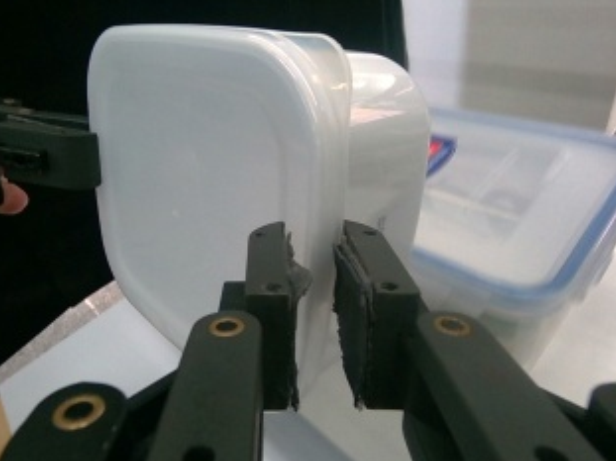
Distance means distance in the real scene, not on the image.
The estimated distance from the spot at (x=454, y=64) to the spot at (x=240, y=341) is 179.5cm.
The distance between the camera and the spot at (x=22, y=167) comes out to 16.5cm.
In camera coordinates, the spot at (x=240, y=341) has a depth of 6.4cm.
